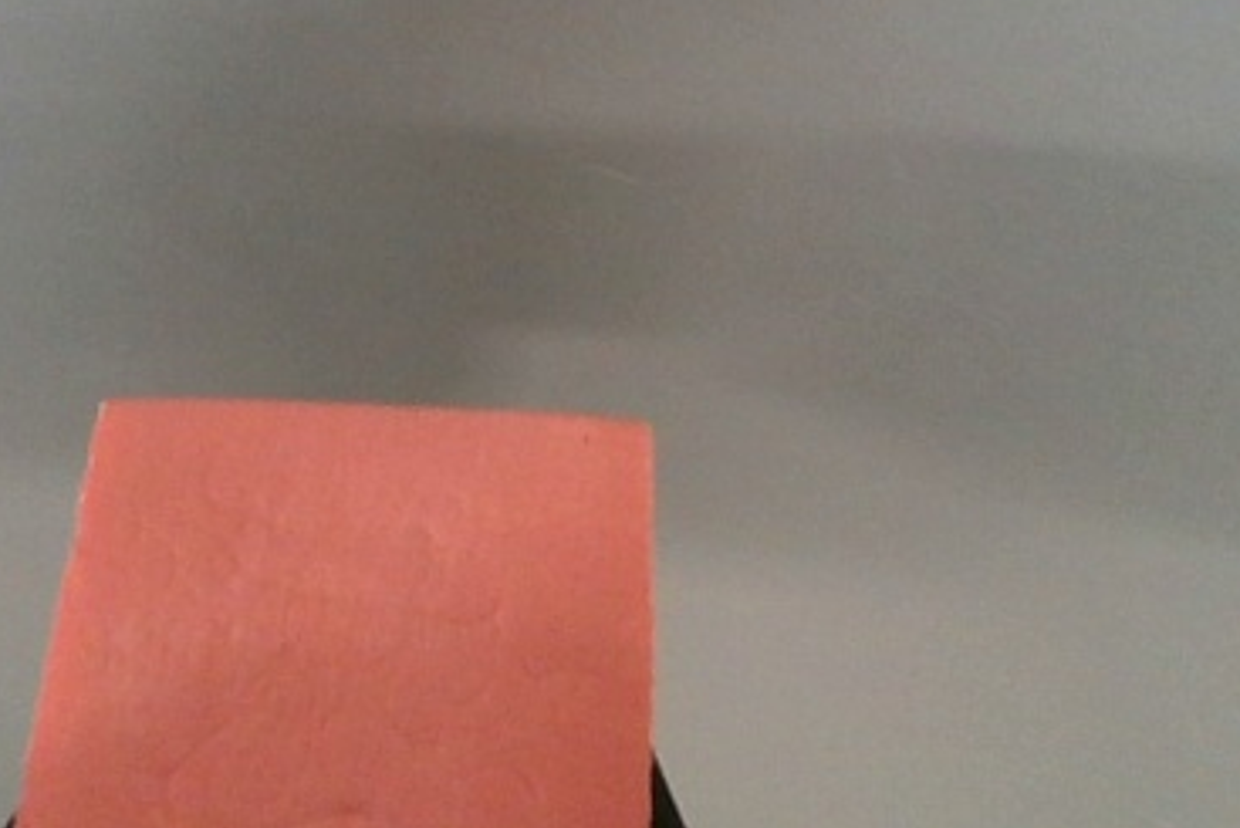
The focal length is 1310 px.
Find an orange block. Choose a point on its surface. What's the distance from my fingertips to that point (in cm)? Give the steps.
Where the fingertips would meet: at (361, 772), depth ≈ 16.4 cm
Orange block: at (346, 711), depth ≈ 13.8 cm
Ahead = object depth − fingertip depth = 13.8 − 16.4 = -2.6 cm
Right of the fingertips ≈ 0.0 cm
Down from the fingertips ≈ -1.6 cm
Distance = √(ahead² + right² + down²) = √((-2.6)² + 0.0² + (-1.6)²) = 3.1 cm
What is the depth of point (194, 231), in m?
0.274
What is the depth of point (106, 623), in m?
0.145
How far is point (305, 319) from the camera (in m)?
0.279
